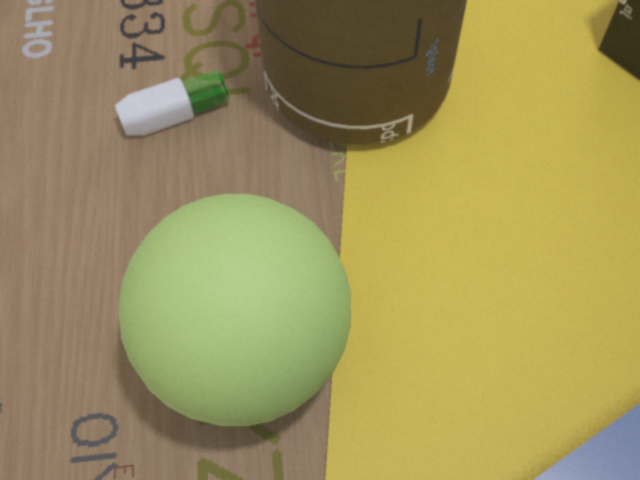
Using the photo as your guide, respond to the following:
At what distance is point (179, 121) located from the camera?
11.74 inches

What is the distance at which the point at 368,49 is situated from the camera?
0.795ft

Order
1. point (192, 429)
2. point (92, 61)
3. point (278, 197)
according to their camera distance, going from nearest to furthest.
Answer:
point (192, 429) < point (278, 197) < point (92, 61)

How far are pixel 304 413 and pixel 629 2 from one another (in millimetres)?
188

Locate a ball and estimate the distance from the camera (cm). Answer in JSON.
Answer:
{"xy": [235, 310], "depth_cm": 19.5}

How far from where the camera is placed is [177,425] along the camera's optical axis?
24.6 cm

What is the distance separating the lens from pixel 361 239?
27.5 centimetres

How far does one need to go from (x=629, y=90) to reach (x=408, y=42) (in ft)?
0.362

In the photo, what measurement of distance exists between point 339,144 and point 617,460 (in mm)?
194

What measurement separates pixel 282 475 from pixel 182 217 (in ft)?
0.281

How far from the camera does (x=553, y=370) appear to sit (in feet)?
0.823

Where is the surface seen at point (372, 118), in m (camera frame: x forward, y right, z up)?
(0.273, 0.018, 0.042)

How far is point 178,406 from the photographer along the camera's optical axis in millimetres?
211

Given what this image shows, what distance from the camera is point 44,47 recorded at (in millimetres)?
321

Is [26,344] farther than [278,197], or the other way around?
[278,197]

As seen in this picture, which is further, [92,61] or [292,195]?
[92,61]

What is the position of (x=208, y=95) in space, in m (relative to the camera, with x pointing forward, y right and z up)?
(0.295, -0.042, 0.054)

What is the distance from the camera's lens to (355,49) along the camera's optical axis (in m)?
0.242
